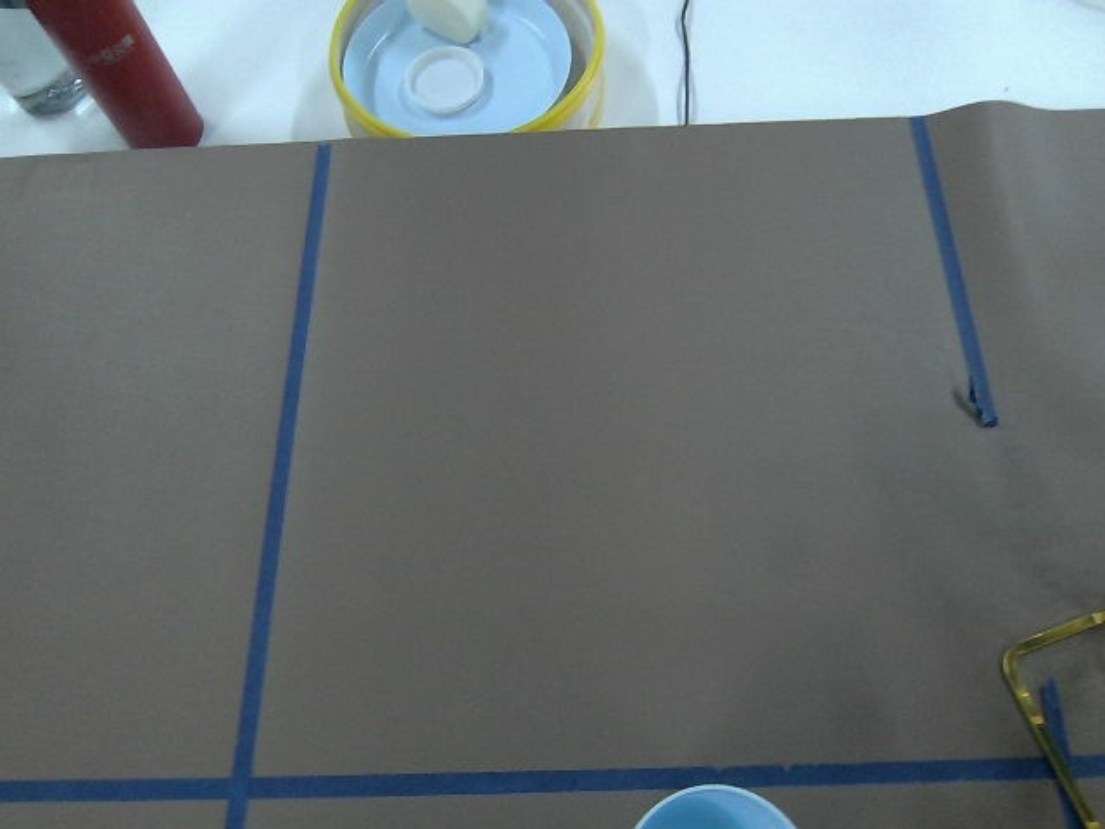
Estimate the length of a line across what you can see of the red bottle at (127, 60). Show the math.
Actual span ≈ 5.8 cm
Opposite edges: (90, 88), (154, 41)
Span in the image = √((154 - 90)² + (88 - 41)²) = 79 px
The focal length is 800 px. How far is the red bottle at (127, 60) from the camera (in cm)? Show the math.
Distance = focal length × actual span / span in the image = 800 × 5.8 / 79 = 58.7 cm
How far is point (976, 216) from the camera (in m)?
0.501
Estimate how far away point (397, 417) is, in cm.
46.6
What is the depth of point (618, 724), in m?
0.399
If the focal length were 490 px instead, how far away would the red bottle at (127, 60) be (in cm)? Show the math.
Distance = focal length × actual span / span in the image = 490 × 5.8 / 79 = 36.0 cm
